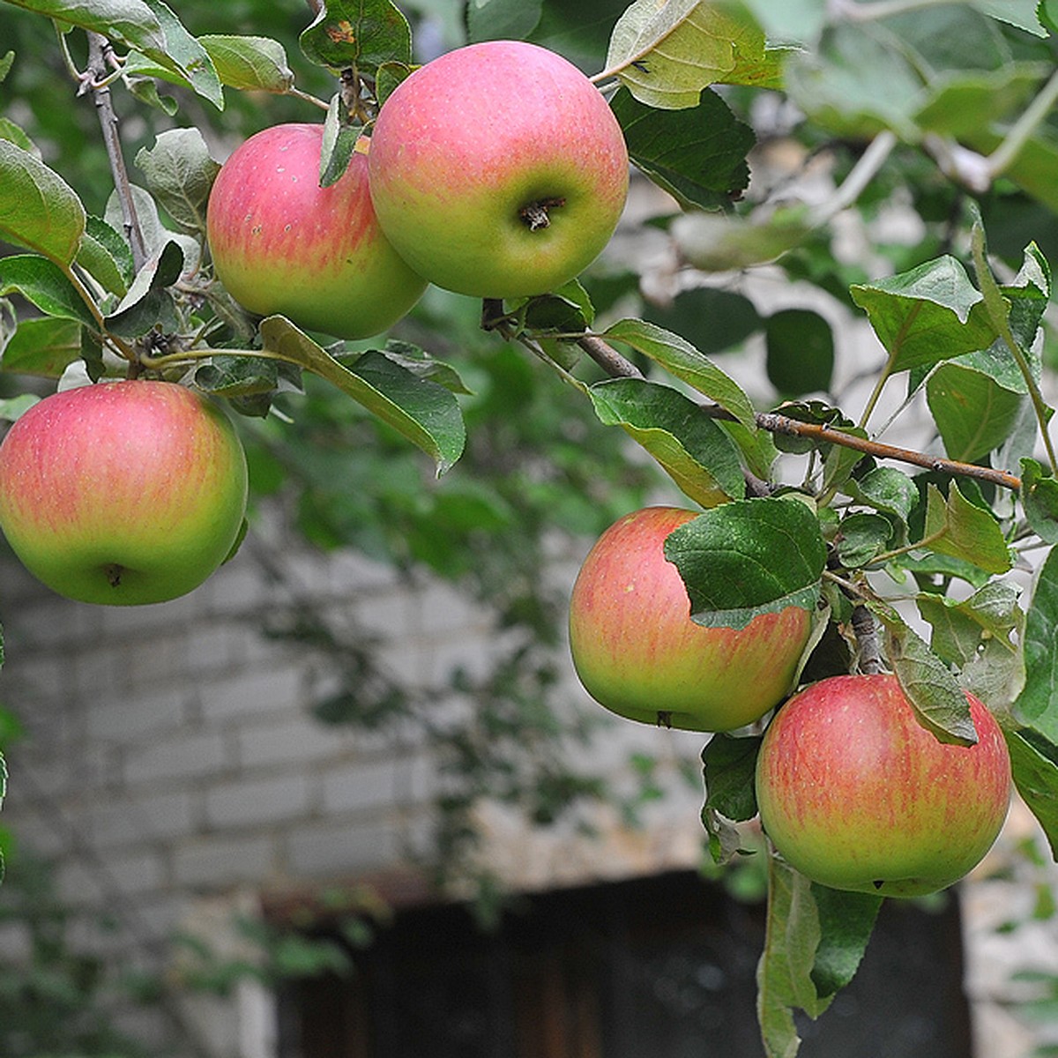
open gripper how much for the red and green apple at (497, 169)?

Maybe 7.6 centimetres.

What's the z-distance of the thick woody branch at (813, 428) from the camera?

I'd say 64.2 centimetres.

